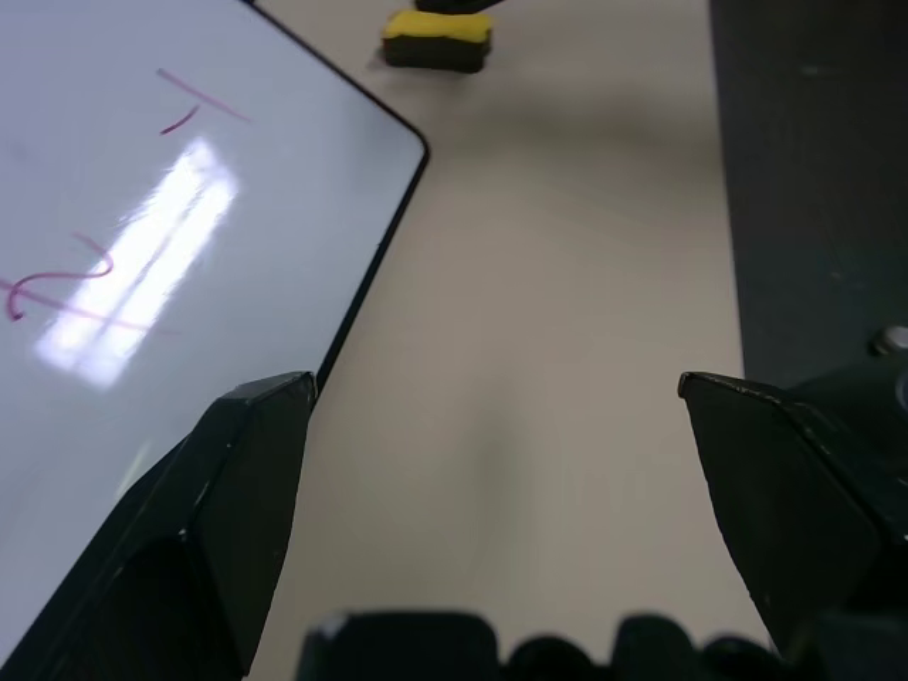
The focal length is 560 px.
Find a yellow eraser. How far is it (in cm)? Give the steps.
Location: (414, 24)
Edge pixels: (386, 24), (491, 28)
Size in the image = sqrt((491 - 386)^2 + (28 - 24)^2) = 105 px
True size ≈ 6.0 cm
Depth = focal length * true size / size in the image = 560 * 6.0 / 105 = 32.0 cm
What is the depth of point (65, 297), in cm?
16.2
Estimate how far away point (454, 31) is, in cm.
31.6
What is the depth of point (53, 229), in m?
0.165
